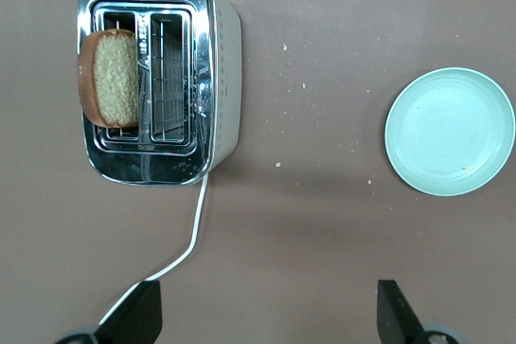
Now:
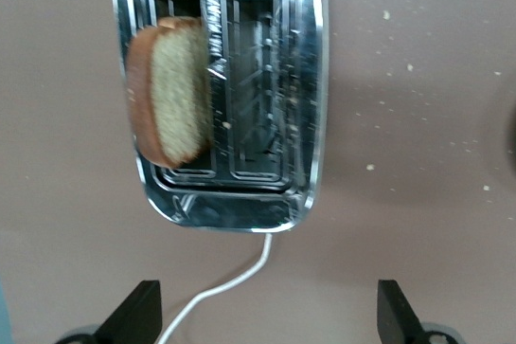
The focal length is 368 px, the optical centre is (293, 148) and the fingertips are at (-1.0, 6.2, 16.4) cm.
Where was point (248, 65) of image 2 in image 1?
[173, 72]
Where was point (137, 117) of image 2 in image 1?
[83, 84]
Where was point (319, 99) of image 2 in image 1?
[213, 85]
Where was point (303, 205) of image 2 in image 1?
[203, 162]
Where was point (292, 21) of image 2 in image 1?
[193, 33]
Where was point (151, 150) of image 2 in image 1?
[92, 110]
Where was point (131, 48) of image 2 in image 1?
[83, 42]
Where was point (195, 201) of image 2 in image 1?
[124, 159]
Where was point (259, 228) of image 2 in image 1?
[171, 182]
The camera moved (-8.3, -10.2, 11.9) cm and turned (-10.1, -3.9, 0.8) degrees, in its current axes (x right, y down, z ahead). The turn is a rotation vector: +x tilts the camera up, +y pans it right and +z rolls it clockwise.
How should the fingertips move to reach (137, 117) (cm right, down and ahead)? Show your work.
Same point in image 1: (83, 84)
Lens distortion: small
Without the rotation = (83, 84) rotated by (10.1, 3.9, -0.8) degrees = (105, 21)
Disparity in y = 21 - 117 = -96 px
Pixels from centre = 21 - 148 = -127 px
Depth = (focal length × move down - pixels from centre × move ahead) / disparity = (368 × (-10.2) - (-127) × 11.9) / (-96) = (-3753.6 - (-1511.3)) / (-96) = -2242.3 / (-96) = 23.4 cm
Right of the camera = (x - centre x) × depth / focal length = (137 - 293) × 23.4 / 368 = -9.9 cm
Down from the camera = (y - centre y) × depth / focal length = (117 - 148) × 23.4 / 368 = -2.0 cm
Offset = (right, down, depth) - fingertips = (-9.9, -2.0, 23.4) - (-1.0, 6.2, 16.4) = (-8.9, -8.2, 7.0) cm
If I closed now, would that point be between the fingertips? no
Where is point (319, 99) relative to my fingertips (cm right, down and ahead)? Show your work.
Same point in image 1: (213, 85)
Lens distortion: small
Without the rotation = (213, 85) rotated by (10.1, 3.9, -0.8) degrees = (234, 18)
Disparity in x = 234 - 319 = -85 px
Pixels from centre = 234 - 293 = -59 px
Depth = (focal length × move right - pixels from centre × move ahead) / disparity = (368 × (-8.3) - (-59) × 11.9) / (-85) = (-3054.4 - (-702.1)) / (-85) = -2352.3 / (-85) = 27.7 cm
Right of the camera = (x - centre x) × depth / focal length = (319 - 293) × 27.7 / 368 = 2.0 cm
Down from the camera = (y - centre y) × depth / focal length = (99 - 148) × 27.7 / 368 = -3.7 cm
Offset = (right, down, depth) - fingertips = (2.0, -3.7, 27.7) - (-1.0, 6.2, 16.4) = (3.0, -9.9, 11.3) cm
If I closed now, would that point be between the fingertips? no
